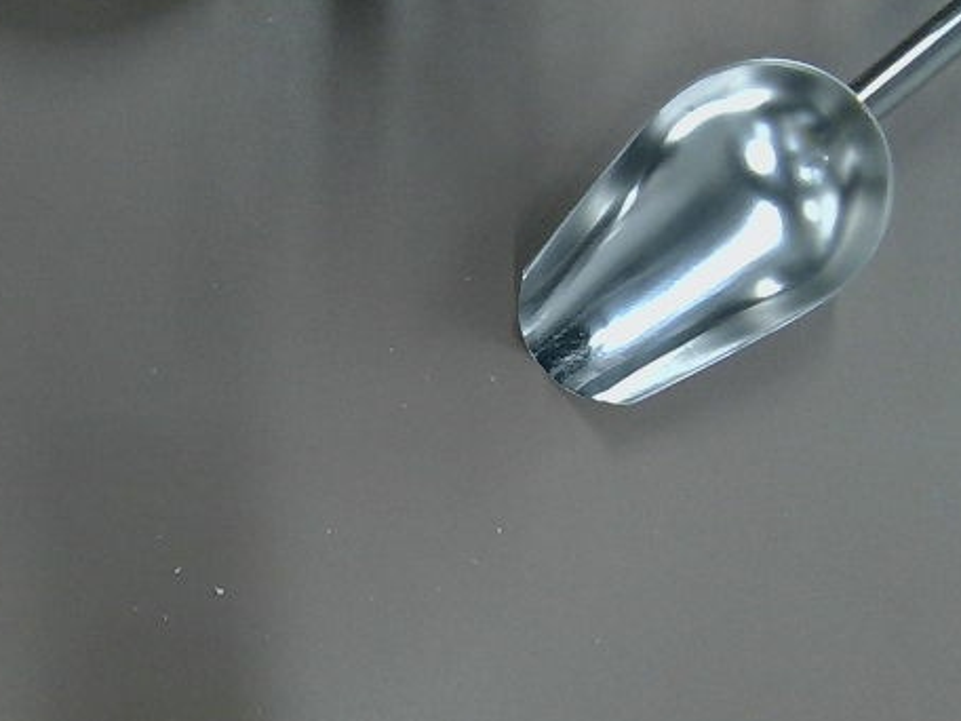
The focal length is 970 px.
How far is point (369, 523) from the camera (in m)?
0.405
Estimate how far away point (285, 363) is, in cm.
40.5
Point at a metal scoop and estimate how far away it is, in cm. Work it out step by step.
Position in the image: (736, 213)
Opposite edges: (706, 76), (876, 246)
Span in the image = √((876 - 706)² + (246 - 76)²) = 240 px
Real span ≈ 9.3 cm
Distance = focal length · real span / span in the image = 970 · 9.3 / 240 = 37.6 cm
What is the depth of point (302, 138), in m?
0.407
